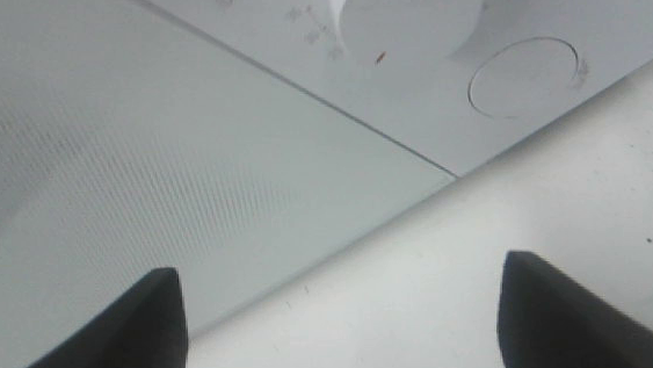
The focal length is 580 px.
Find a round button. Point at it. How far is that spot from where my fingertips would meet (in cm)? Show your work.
Where the fingertips would meet: pixel (328, 301), depth ~ 12.0 cm
Round button: pixel (527, 79), depth ~ 18.3 cm
Forward = object depth - fingertip depth = 18.3 - 12.0 = 6.3 cm
Right of the fingertips ~ 6.3 cm
Down from the fingertips ~ -5.4 cm
Straight-line distance = sqrt(forward**2 + right**2 + down**2) = sqrt(6.3**2 + 6.3**2 + (-5.4)**2) = 10.4 cm
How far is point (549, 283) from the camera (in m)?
0.108
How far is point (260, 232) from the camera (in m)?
0.243
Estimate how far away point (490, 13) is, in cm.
16.1
